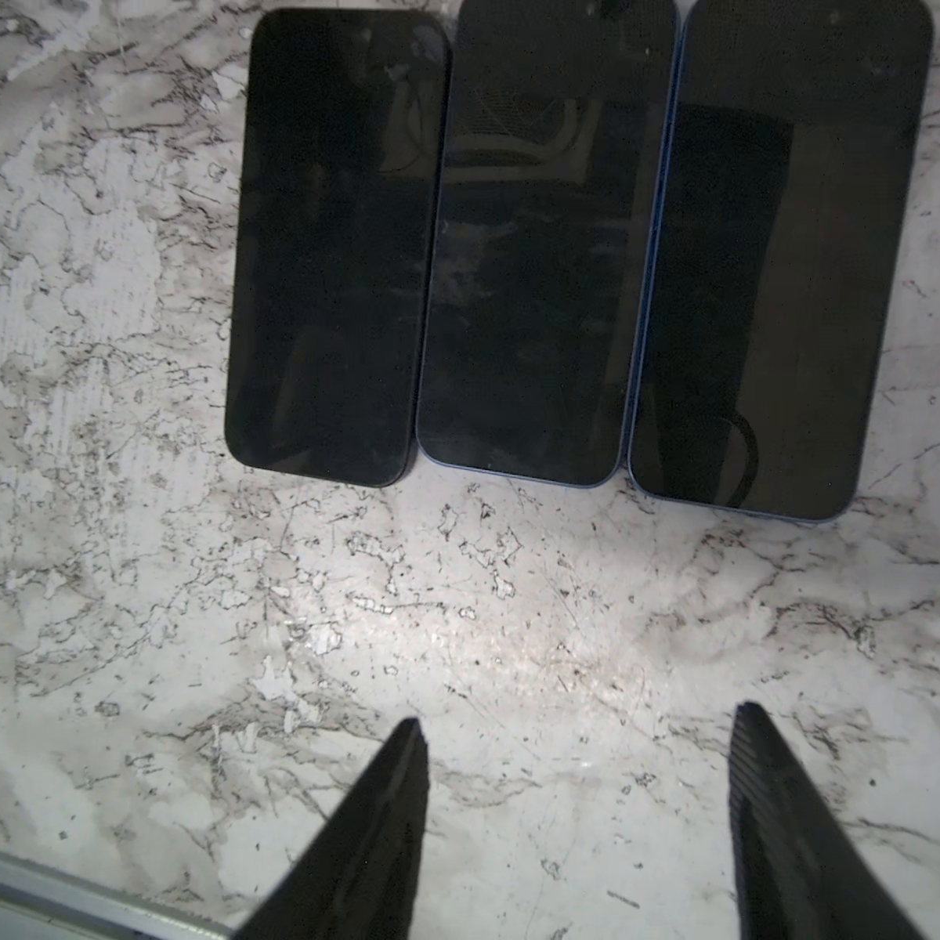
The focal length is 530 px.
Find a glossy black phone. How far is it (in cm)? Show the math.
Pixel: (800, 83)
Opposite edges: (660, 229), (893, 265)
Apparent size = √((893 - 660)² + (265 - 229)²) = 236 px
True size ≈ 6.9 cm
Distance from the camera = focal length · true size / apparent size = 530 · 6.9 / 236 = 15.5 cm
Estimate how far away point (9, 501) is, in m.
0.211
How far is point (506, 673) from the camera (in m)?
0.187
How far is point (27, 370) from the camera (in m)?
0.207
